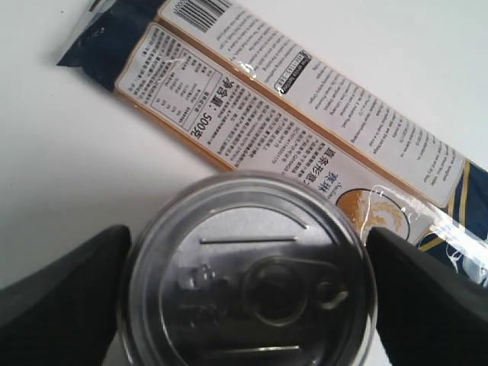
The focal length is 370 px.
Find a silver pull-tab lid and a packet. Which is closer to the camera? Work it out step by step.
Silver pull-tab lid: at (249, 272), depth ~ 10.3 cm
Packet: at (246, 97), depth ~ 21.1 cm
Compare the depths: 10.3 < 21.1
Answer: silver pull-tab lid
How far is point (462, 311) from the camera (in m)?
0.071
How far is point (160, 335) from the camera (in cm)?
9.8
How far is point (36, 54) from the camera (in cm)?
23.0
